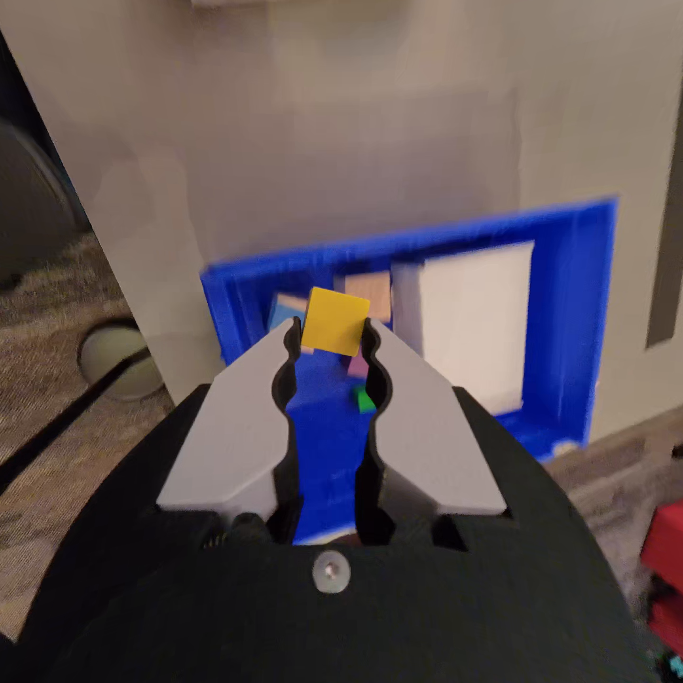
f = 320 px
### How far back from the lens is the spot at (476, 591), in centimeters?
4.7

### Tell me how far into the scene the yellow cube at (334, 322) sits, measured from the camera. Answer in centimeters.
13.8

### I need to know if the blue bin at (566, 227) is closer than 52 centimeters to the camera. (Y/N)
Y.

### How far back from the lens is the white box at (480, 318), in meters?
0.285

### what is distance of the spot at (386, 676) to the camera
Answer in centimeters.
3.9

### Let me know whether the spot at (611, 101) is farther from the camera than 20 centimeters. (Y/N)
Y.

